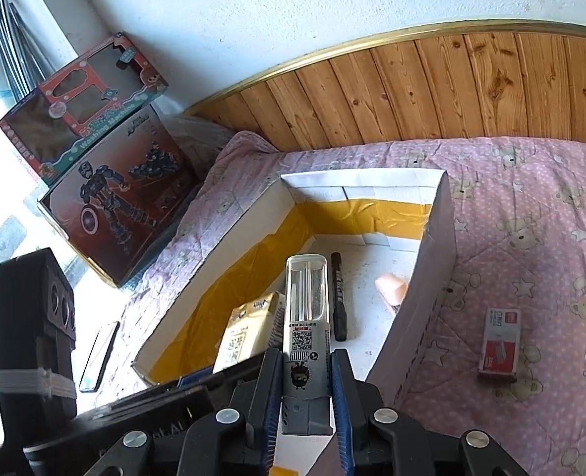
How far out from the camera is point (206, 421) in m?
0.069

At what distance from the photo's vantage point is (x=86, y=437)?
68 millimetres

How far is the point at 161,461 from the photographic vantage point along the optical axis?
56mm

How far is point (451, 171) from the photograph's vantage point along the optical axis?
451mm

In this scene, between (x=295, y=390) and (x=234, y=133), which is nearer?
(x=295, y=390)

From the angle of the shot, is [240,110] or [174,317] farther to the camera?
[240,110]

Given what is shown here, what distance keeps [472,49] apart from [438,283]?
1.401 ft

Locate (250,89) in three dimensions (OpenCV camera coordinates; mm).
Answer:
(-109, -379, 702)

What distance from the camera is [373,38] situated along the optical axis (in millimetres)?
471

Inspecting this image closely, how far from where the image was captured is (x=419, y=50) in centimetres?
43.9

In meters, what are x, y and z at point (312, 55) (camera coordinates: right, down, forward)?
(0.035, -0.388, 0.560)

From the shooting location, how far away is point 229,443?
6.5cm

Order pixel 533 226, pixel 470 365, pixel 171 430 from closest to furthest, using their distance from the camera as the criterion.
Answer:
pixel 171 430
pixel 470 365
pixel 533 226

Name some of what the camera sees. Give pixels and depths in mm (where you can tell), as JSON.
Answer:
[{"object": "clear refill case", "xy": [305, 309]}, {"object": "wooden headboard", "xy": [503, 86], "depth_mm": 392}]

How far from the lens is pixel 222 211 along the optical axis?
709 mm

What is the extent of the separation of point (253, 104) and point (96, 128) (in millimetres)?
435

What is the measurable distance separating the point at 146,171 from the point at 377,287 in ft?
2.469

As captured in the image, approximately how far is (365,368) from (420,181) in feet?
0.652
